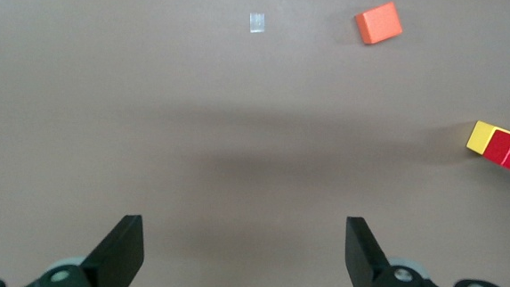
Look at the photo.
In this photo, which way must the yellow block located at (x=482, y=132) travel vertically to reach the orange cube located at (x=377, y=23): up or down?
up

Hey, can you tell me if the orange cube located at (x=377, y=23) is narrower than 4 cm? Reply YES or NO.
NO

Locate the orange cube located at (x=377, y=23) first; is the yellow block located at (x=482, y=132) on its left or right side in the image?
right

